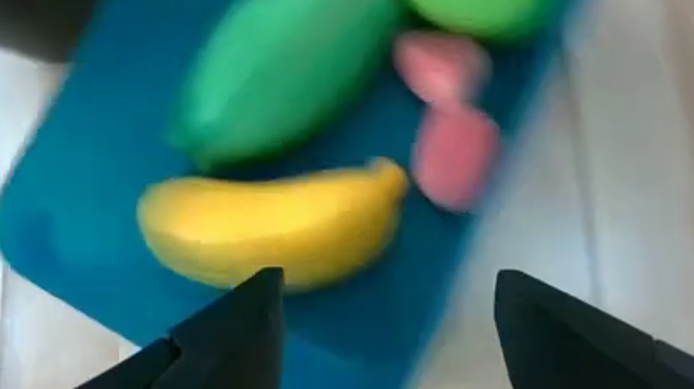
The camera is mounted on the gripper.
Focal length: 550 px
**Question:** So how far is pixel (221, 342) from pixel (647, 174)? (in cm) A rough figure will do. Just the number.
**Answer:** 18

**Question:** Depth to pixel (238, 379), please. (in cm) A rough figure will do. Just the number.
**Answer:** 7

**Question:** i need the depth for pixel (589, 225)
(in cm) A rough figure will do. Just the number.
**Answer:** 20

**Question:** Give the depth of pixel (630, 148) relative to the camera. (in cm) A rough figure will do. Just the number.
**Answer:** 20

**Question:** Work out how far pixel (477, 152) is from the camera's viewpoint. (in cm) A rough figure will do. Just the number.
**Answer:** 18

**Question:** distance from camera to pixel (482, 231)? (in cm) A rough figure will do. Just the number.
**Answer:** 21

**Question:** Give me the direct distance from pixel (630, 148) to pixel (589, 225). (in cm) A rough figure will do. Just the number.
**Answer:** 3

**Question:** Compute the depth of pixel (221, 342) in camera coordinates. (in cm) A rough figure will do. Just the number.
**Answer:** 7

